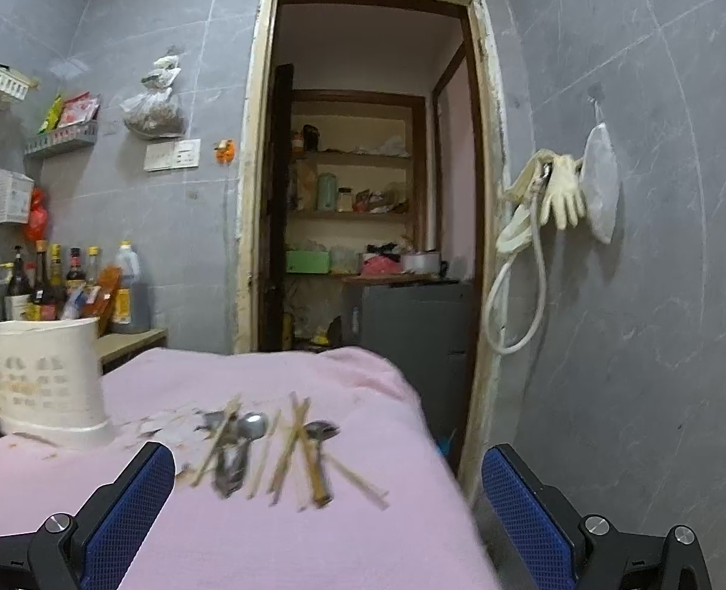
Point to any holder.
(45, 382)

